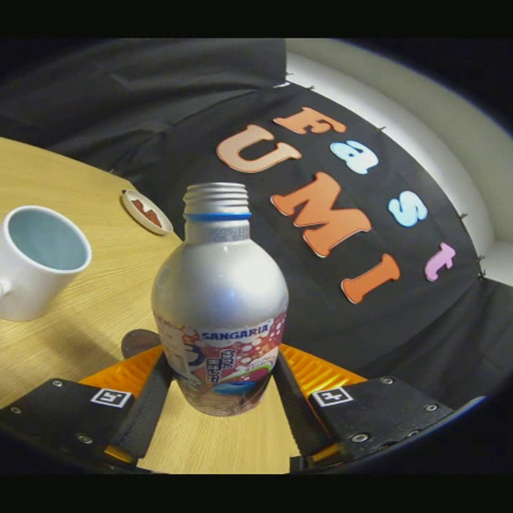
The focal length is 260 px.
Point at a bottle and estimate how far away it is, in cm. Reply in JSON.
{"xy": [221, 294], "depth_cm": 8.6}
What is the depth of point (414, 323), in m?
0.838
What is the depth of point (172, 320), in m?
0.091
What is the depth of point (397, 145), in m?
0.844
